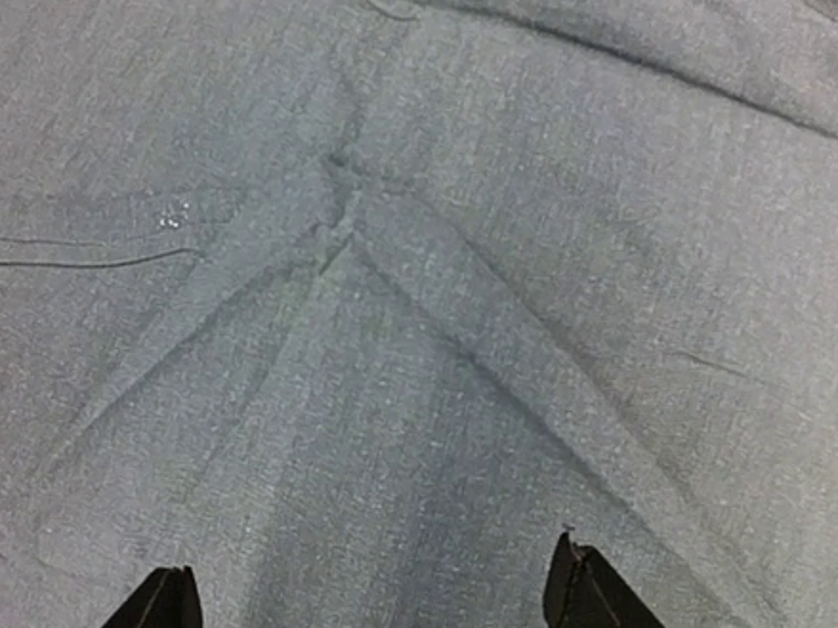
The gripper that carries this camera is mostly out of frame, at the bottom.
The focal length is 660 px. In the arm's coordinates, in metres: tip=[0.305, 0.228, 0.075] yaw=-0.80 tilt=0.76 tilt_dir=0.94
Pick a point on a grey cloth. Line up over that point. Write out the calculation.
Grey cloth: at (331, 216)
Where the gripper would land: (394, 552)
Error right in the image ≈ -0.015 m
Error up in the image ≈ 0.089 m
Image right, in the arm's axes = (cos(yaw), sin(yaw)) = (cos(-0.80), sin(-0.80)) = (0.697, -0.717)
Image up, in the arm's axes = (-sin(yaw), cos(yaw)) = (0.717, 0.697)
Move = error right × image right + error up × image up = -0.015 × (0.697, -0.717) + 0.089 × (0.717, 0.697) = (0.053, 0.073) m
Goal = tip + move = (0.305, 0.228) + (0.053, 0.073) = (0.358, 0.301) m
Distance to move = √(0.053² + 0.073²) = 0.090 m
Lined up to begin with (within 0.02 m)? 0.090 ≥ 0.02, so no
